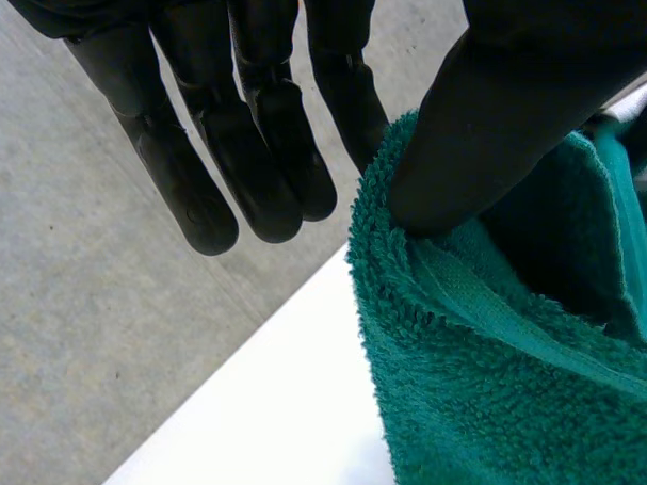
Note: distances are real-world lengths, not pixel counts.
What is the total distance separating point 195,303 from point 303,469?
1.286 feet

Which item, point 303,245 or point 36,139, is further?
point 303,245

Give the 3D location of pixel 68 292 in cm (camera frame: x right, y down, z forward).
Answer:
(-35.7, 7.0, 58.2)

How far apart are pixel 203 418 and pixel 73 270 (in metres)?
0.28

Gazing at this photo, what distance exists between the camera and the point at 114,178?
0.62 meters

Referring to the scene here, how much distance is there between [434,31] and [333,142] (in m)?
0.40

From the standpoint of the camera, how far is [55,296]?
1.884 feet

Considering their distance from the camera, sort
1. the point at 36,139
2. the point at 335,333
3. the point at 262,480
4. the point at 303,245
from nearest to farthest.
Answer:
the point at 262,480 < the point at 335,333 < the point at 36,139 < the point at 303,245

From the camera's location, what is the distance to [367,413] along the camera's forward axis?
333mm

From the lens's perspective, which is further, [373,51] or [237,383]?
[373,51]

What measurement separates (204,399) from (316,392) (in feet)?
0.84

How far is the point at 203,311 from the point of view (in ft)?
2.18

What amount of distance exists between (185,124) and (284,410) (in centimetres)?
48.4

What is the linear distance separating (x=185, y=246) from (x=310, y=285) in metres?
0.21

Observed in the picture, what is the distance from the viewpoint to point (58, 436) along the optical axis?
22.10 inches

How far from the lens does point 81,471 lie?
571 mm

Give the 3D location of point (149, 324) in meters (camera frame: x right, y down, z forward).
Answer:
(-0.261, 0.124, 0.626)

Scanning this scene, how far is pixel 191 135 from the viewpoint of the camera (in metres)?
0.69

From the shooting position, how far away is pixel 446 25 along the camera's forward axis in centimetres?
96.8

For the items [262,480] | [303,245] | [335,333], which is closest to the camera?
[262,480]

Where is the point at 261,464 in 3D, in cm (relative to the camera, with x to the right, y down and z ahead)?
(-5.5, 19.7, 36.7)

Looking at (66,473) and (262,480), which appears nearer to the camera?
(262,480)

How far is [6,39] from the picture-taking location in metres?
0.57
